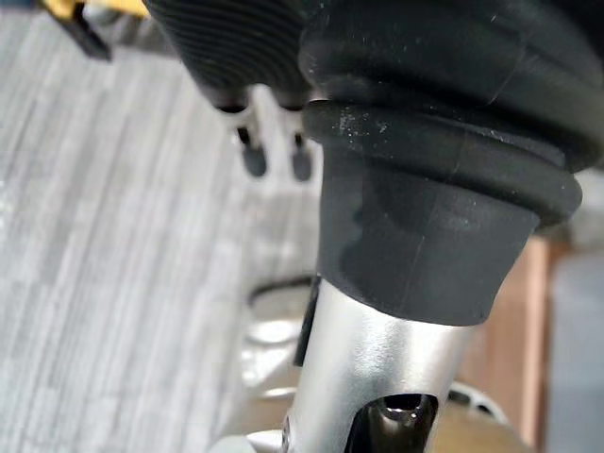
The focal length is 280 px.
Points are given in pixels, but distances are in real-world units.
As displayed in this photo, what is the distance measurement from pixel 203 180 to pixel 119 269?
0.228 meters

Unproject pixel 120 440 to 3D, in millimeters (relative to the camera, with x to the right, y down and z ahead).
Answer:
(-334, 362, 501)

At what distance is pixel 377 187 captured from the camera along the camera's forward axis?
66mm

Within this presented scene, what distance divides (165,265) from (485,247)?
1.910 ft

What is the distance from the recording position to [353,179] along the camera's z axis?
0.070m

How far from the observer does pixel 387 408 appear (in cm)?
8.0

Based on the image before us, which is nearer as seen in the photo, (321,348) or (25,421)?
(321,348)

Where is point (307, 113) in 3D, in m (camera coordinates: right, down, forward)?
(-0.001, -0.029, 0.070)

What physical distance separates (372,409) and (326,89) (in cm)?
8.5

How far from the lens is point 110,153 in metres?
0.565

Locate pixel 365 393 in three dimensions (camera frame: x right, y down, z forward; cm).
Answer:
(1.5, 4.4, 7.9)

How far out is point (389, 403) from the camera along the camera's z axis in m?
0.080

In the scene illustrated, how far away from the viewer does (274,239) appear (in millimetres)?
576

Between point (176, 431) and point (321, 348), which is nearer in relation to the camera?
point (321, 348)

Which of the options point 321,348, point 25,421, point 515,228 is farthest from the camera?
point 25,421

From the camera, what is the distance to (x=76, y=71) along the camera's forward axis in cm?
58.0

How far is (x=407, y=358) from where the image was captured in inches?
2.88

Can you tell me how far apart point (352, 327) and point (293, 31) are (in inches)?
3.19

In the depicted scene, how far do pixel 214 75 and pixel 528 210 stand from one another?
0.101 meters

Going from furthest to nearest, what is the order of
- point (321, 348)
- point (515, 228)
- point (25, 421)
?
point (25, 421) > point (321, 348) > point (515, 228)

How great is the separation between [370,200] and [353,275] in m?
0.020

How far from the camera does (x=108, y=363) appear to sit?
1.690ft

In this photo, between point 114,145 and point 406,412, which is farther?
point 114,145
